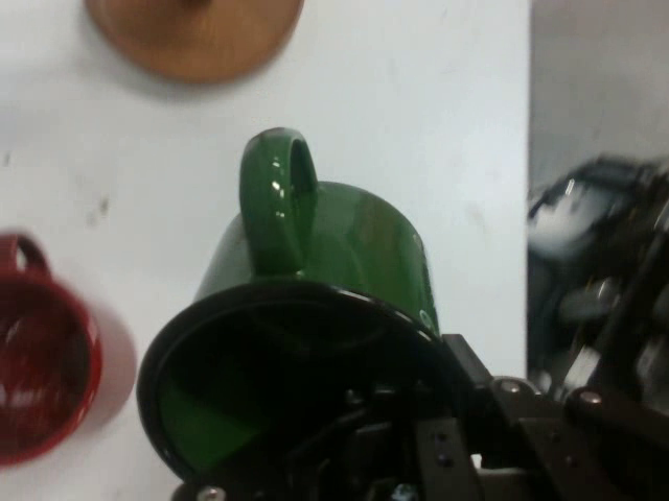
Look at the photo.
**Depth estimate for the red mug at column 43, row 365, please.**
0.379 m

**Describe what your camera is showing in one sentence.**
A dark gripper is at a green mug with a black rim above a white table, with part of a red mug to the left and a brown round object at the top.

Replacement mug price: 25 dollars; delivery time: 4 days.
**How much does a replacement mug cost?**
25 dollars

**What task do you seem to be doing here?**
I seem to be picking up or moving a mug with my gripper.

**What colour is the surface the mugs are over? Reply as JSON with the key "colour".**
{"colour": "white"}

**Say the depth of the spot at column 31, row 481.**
0.374 m

